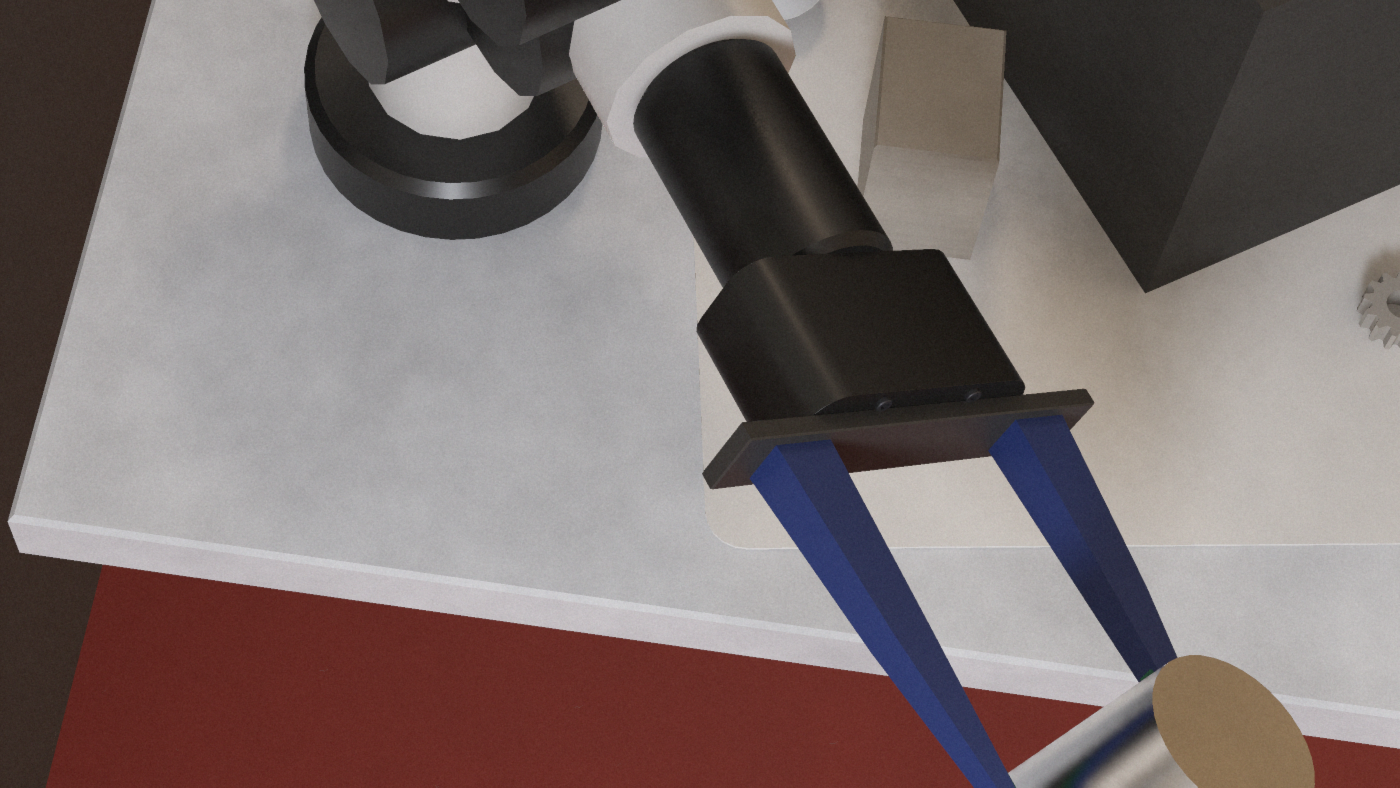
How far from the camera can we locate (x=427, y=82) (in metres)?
0.895

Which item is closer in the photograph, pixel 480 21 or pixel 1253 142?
pixel 480 21

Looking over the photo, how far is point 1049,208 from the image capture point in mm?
966

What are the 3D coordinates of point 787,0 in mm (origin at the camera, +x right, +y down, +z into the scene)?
(32, -144, 971)

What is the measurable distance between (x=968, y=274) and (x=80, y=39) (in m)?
0.648

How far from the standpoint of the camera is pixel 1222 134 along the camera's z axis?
864 millimetres

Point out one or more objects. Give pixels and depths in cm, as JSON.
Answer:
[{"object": "block", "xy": [933, 133], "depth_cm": 89.9}]

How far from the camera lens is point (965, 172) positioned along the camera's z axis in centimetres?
90.3

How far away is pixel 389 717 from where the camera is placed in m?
1.618

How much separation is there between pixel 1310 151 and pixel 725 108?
254mm

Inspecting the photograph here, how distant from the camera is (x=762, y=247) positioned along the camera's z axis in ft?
2.429

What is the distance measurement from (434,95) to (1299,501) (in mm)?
327

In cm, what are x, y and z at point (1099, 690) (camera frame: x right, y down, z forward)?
(13.4, 10.0, 89.5)

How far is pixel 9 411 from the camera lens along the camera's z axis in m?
1.380

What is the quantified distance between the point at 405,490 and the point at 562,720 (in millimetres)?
745

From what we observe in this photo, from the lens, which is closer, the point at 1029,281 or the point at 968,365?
the point at 968,365

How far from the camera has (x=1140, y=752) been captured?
642mm

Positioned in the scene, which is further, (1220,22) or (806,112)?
(1220,22)
